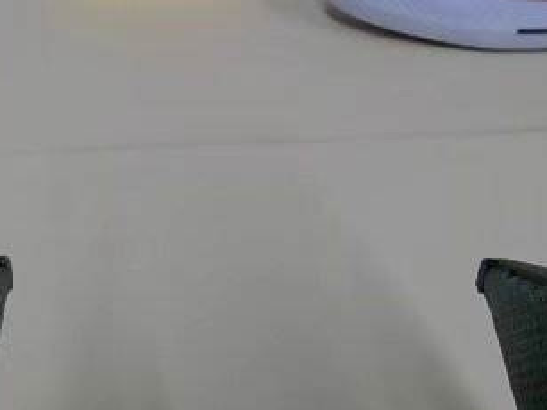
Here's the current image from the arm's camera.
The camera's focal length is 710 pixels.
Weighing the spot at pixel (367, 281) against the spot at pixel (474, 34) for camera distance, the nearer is the spot at pixel (367, 281).
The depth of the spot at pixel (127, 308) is 7.9 inches.
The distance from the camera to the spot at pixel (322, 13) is 16.7 inches.
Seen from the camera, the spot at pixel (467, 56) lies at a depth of 14.7 inches.
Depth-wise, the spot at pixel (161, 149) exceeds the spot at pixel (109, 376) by 4.1 inches.
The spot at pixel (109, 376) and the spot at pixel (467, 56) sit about 10.5 inches from each other.
